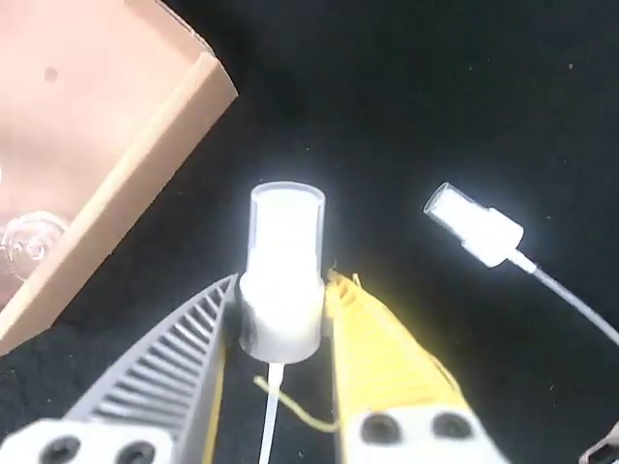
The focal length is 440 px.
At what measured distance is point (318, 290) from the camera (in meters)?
0.119

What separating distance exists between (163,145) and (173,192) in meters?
0.035

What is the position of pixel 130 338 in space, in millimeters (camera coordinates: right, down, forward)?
(-88, 58, 229)

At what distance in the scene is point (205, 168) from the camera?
0.227 meters

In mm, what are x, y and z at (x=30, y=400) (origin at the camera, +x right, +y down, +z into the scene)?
(-141, 91, 231)

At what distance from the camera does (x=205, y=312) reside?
4.33 inches

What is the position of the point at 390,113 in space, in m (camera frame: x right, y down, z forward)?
(0.046, -0.058, 0.223)

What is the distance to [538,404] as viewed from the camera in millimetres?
224

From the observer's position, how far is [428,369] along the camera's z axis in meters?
0.092

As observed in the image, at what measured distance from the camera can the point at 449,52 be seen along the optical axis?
0.221 m

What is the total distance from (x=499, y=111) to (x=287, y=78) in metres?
0.108

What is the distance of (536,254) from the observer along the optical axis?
0.222 meters

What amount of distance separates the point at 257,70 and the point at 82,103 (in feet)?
0.302

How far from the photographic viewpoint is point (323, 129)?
224mm

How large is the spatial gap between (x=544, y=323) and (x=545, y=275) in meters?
0.024

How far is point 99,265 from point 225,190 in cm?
7.6

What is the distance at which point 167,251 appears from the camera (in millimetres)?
228

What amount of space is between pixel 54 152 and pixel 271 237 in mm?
173
